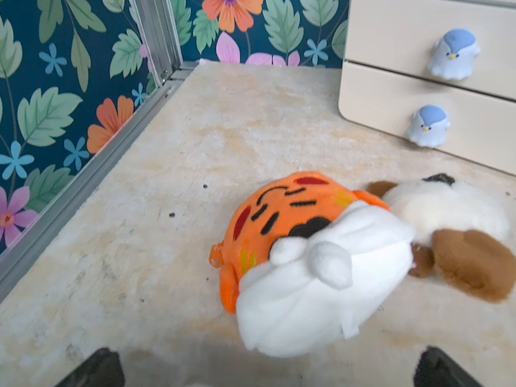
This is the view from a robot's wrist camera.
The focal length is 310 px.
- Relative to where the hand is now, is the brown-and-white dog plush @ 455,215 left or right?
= right
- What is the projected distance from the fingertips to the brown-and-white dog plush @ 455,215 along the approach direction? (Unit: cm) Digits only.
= 9.4
